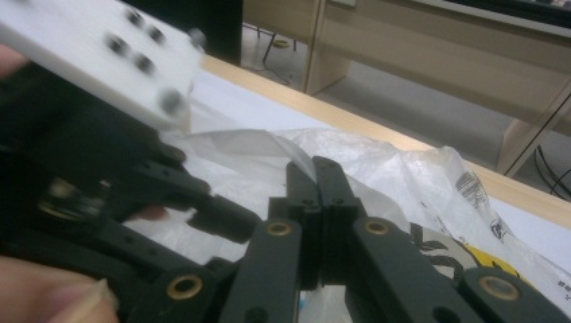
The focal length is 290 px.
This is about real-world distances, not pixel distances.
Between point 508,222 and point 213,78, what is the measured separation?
49.2 cm

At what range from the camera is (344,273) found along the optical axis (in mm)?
80

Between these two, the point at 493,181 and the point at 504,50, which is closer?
the point at 493,181

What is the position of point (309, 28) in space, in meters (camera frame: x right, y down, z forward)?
(0.140, -0.774, 1.704)

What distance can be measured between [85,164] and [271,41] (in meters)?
2.780

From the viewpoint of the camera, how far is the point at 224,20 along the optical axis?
1.321 m

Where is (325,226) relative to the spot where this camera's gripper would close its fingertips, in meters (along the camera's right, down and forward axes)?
(0.002, 0.011, -0.033)

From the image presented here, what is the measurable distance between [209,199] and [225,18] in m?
1.358

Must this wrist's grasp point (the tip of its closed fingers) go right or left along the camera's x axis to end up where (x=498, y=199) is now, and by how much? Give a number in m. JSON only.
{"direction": "right", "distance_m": 0.277}

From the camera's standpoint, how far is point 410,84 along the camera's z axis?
7.754 ft

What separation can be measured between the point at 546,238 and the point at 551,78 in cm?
128.0

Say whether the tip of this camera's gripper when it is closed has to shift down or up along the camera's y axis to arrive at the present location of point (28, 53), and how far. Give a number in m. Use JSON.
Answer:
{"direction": "up", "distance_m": 0.033}

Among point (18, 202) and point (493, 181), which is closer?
point (18, 202)

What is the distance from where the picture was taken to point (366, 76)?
7.830 feet

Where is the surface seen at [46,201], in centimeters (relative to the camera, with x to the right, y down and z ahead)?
(-8.3, 1.4, 10.1)

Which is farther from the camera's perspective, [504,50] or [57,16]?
[504,50]

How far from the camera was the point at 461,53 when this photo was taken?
134.7 centimetres

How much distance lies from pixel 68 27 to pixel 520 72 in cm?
164.0

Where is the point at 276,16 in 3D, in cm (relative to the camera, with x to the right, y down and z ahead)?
(-5.1, -88.6, 178.5)

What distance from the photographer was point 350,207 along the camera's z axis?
0.257ft

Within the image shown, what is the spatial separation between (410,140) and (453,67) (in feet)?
3.926

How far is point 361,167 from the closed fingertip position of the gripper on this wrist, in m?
0.208

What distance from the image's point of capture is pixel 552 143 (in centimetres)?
175.6

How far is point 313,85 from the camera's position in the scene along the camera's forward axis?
1943mm

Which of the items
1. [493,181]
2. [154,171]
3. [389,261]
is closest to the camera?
[389,261]

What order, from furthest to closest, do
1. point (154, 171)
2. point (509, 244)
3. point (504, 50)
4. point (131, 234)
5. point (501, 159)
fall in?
point (501, 159) → point (504, 50) → point (509, 244) → point (154, 171) → point (131, 234)

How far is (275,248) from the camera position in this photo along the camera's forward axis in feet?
0.206
